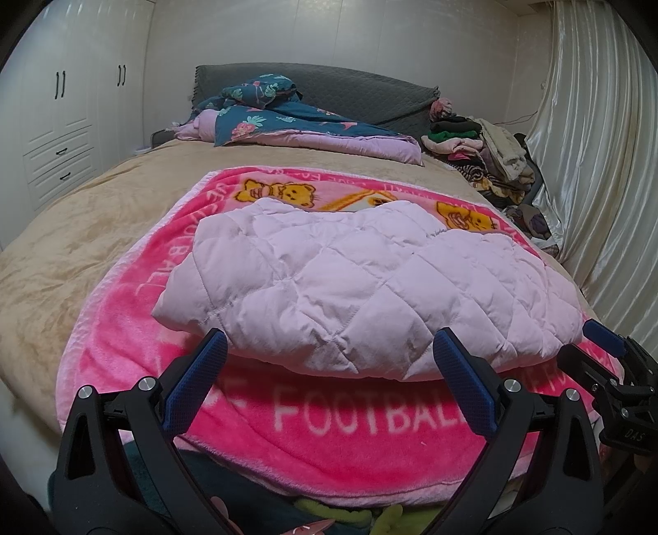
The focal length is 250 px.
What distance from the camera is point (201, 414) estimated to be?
7.25 inches

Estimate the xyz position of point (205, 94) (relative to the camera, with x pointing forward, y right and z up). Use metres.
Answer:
(1.643, -1.062, 1.444)

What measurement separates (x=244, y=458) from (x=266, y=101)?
166.9cm

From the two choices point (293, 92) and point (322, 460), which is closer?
point (322, 460)

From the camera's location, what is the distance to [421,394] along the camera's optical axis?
0.248 m

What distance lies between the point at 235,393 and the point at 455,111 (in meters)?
2.711

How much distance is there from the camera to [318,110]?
4.692 ft

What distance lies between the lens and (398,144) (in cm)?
133.9

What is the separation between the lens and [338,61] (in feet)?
5.734

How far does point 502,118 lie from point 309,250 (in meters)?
2.941

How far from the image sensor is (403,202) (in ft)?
1.294

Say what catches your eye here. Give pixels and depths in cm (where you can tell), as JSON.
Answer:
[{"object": "tan bedspread", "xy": [82, 231]}, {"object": "pale pink quilted jacket", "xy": [354, 284], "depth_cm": 23.2}, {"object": "curtain", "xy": [596, 165]}, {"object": "blue floral duvet", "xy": [296, 124], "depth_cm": 128.4}]

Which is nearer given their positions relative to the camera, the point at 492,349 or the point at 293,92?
the point at 492,349

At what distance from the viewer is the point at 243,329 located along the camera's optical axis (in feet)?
0.632

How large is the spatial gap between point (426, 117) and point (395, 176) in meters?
1.331

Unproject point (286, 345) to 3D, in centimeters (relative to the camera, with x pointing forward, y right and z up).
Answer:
(19.6, -3.5, -6.9)

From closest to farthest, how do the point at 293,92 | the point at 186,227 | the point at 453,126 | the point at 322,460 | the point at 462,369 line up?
the point at 462,369 → the point at 322,460 → the point at 186,227 → the point at 293,92 → the point at 453,126

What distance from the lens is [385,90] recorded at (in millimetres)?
1780
